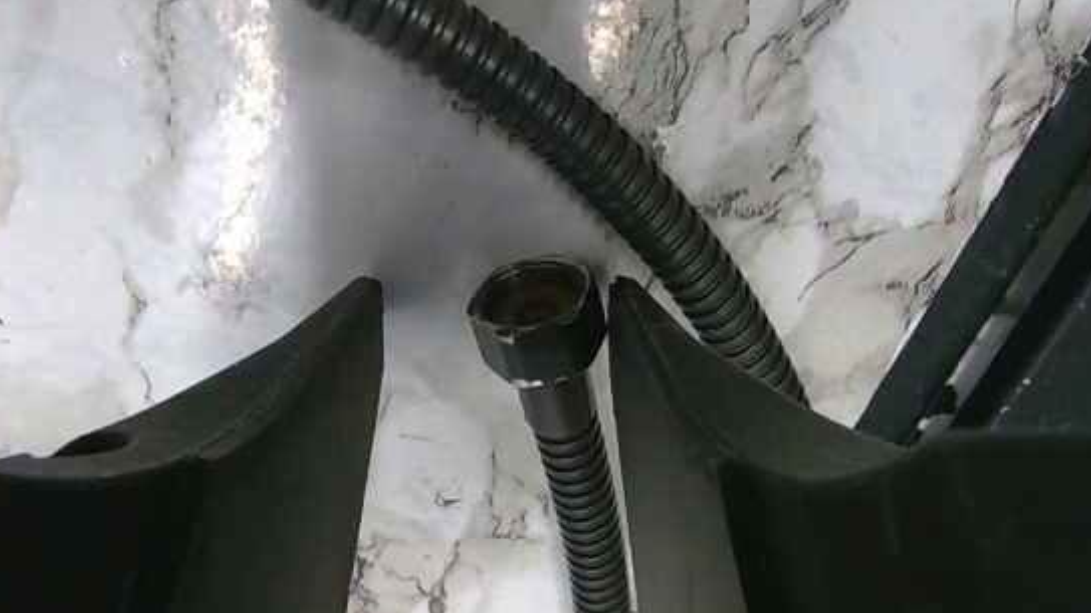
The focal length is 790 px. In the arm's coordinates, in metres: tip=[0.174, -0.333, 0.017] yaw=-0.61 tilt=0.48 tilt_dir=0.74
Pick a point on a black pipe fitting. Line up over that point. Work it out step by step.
Black pipe fitting: at (535, 314)
Where the gripper would land: (496, 293)
Gap right in the picture ≈ 0.007 m
Gap up in the picture ≈ -0.003 m
Picture right, in the arm's axes = (cos(yaw), sin(yaw)) = (cos(-0.61), sin(-0.61)) = (0.820, -0.573)
Picture up, in the arm's axes = (-sin(yaw), cos(yaw)) = (0.573, 0.820)
Move = gap right * picture right + gap up * picture up = 0.007 * (0.820, -0.573) + (-0.003) * (0.573, 0.820) = (0.004, -0.006) m
New position = tip + move = (0.174, -0.333) + (0.004, -0.006) = (0.178, -0.339) m
Length of the move = sqrt(0.004^2 + (-0.006)^2) = 0.007 m
Lined up before the move (within 0.02 m)? 0.007 < 0.02, so yes
